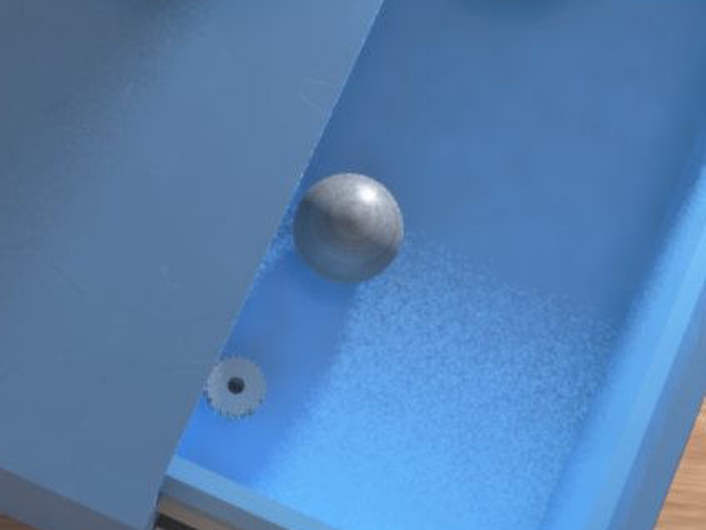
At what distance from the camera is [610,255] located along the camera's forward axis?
2.568 ft

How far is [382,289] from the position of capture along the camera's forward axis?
2.516ft

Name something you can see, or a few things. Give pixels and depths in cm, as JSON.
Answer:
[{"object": "gear", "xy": [243, 379], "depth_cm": 73.2}, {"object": "ball", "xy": [347, 229], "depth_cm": 72.2}]

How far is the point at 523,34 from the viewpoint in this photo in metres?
0.800

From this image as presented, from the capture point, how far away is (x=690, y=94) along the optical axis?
80.3 centimetres

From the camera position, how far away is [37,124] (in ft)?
2.081
